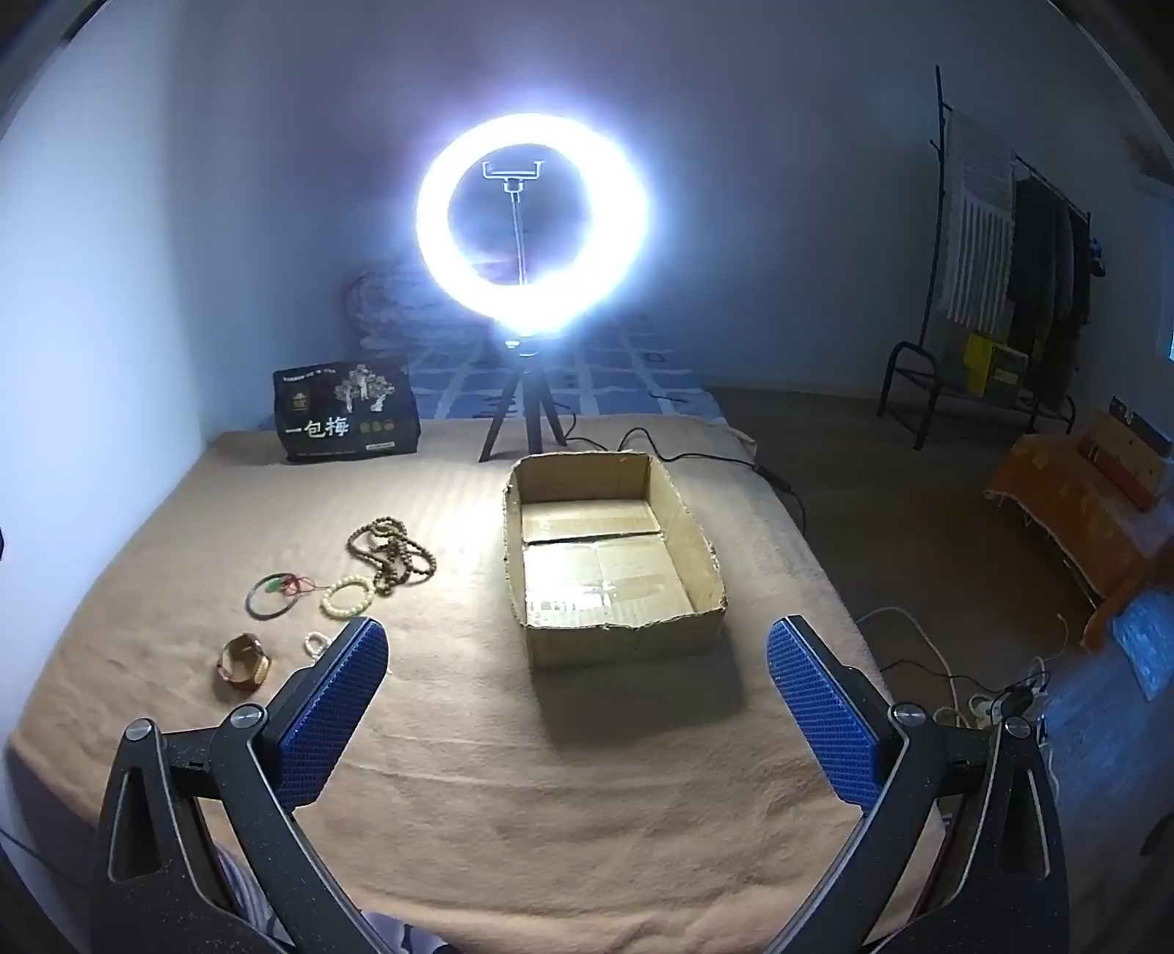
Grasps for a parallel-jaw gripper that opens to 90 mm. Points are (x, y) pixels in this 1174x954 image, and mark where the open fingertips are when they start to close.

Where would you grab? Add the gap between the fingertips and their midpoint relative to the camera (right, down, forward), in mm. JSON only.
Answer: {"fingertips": [[216, 686], [271, 641]], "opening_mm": 77, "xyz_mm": [-316, 166, 315]}

